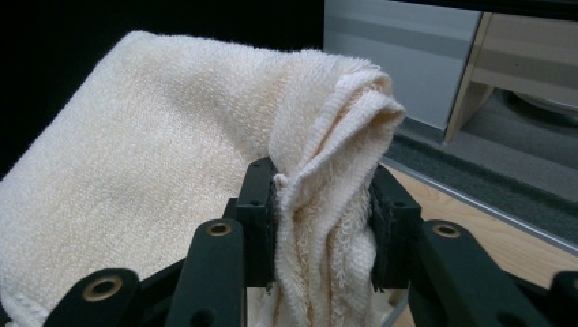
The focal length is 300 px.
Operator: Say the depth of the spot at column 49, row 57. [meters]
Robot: Roughly 0.747 meters.
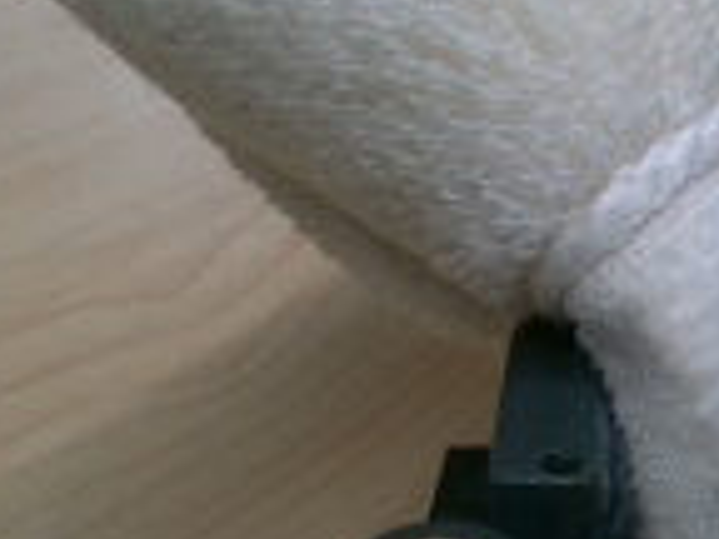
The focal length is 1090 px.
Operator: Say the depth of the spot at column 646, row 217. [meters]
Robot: Roughly 0.087 meters.
